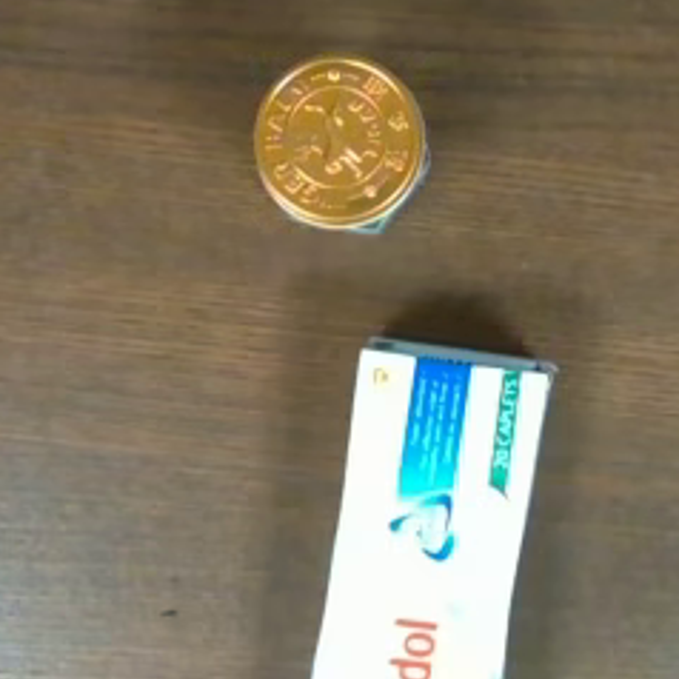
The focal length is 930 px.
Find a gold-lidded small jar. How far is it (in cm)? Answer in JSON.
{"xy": [340, 141], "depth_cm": 21.3}
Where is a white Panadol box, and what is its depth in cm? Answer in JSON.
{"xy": [432, 577], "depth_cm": 23.1}
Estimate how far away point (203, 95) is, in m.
0.263
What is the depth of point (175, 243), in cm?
26.3
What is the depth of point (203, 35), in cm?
26.3
